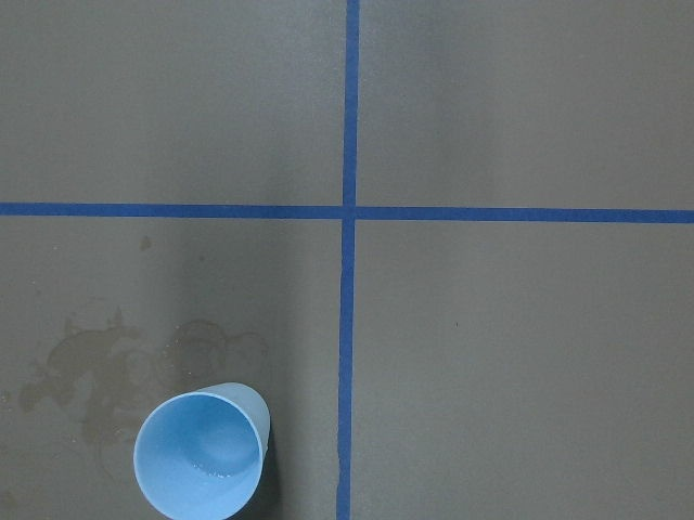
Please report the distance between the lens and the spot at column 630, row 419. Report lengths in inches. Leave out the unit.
14.8
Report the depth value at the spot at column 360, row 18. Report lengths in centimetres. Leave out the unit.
38.9
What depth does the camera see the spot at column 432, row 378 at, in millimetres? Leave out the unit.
379
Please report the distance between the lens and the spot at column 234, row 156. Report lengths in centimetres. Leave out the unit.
38.7
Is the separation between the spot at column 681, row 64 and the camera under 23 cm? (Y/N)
N
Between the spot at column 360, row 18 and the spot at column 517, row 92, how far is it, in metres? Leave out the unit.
0.134
